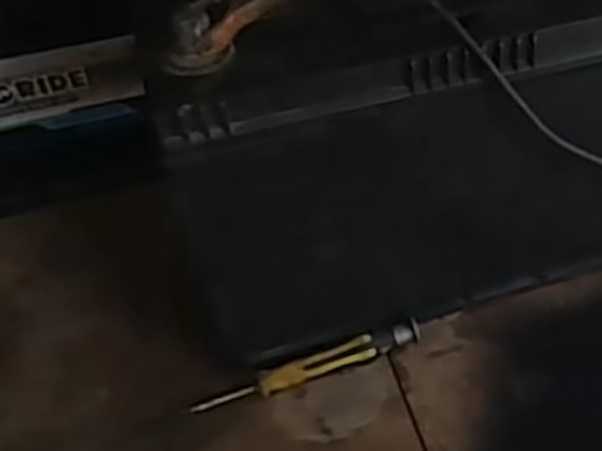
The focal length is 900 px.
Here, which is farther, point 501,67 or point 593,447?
point 593,447

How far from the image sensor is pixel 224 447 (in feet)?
1.717

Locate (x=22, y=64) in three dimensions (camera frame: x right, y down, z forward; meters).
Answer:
(-0.172, -0.102, 0.597)

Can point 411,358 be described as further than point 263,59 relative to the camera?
Yes

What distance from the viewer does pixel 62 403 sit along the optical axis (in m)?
0.562

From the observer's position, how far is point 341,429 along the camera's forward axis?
52.0 centimetres

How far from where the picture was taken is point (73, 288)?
0.615m

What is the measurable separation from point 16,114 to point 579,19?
0.373m

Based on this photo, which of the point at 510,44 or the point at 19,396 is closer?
the point at 510,44

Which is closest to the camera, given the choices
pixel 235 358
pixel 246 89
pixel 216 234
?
pixel 246 89

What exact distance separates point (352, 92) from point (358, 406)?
0.654 ft

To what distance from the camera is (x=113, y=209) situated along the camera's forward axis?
0.655m

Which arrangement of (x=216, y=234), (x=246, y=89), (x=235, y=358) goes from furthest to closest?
1. (x=235, y=358)
2. (x=216, y=234)
3. (x=246, y=89)

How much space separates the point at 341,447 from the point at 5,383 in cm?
20.7

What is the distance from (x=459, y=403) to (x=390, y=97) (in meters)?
0.197

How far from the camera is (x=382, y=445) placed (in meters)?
0.508

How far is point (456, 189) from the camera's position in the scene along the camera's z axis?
0.482 metres

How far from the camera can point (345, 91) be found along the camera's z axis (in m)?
0.418

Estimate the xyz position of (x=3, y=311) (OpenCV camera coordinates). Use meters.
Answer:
(-0.185, 0.053, 0.617)

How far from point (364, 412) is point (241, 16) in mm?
237

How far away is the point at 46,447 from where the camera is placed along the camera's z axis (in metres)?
0.542

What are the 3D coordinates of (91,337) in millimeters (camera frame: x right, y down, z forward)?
(-125, 68, 587)

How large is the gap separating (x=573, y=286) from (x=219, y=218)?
245 millimetres
